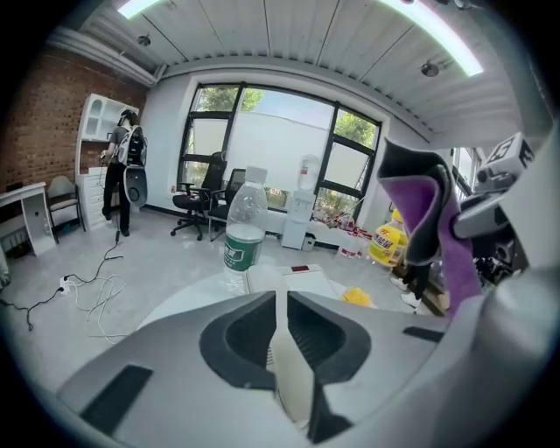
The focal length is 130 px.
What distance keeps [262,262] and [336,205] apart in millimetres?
1696

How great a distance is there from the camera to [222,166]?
63.08 inches

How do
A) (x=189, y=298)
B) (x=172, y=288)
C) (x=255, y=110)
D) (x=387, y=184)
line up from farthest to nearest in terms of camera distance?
(x=255, y=110) → (x=172, y=288) → (x=189, y=298) → (x=387, y=184)

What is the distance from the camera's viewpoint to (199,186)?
2.26m

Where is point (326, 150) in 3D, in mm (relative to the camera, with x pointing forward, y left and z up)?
(2012, -772, 1269)

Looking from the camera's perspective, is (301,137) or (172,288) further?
(301,137)

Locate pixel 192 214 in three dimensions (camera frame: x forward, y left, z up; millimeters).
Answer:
(1728, 1326, 151)

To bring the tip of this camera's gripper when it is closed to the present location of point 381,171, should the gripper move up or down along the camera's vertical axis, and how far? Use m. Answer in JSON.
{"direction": "up", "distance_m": 0.121}

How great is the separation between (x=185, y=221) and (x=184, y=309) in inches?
82.38

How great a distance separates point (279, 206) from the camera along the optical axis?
2.38 m

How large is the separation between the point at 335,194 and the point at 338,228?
0.63m

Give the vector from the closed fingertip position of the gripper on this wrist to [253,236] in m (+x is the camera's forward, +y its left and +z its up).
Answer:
(0.090, 0.052, 0.035)

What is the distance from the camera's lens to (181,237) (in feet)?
4.82

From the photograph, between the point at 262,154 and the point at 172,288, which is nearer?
the point at 172,288

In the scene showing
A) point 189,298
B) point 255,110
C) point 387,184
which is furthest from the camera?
point 255,110

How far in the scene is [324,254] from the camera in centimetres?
203.6

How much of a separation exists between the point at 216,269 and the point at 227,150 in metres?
1.95

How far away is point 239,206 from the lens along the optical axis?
18.7 cm

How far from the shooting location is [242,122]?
6.167ft

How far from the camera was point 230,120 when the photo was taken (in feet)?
5.96

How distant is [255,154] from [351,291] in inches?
91.75

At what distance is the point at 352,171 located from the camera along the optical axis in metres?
2.16

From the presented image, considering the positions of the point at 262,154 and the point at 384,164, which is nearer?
the point at 384,164

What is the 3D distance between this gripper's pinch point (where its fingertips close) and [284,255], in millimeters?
1693

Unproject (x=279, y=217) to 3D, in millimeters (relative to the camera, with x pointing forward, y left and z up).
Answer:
(2054, 32, 118)

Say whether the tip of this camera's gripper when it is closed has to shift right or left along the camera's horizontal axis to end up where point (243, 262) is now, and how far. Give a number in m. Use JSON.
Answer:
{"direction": "left", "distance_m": 0.070}

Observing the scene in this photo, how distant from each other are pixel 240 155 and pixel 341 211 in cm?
210.1
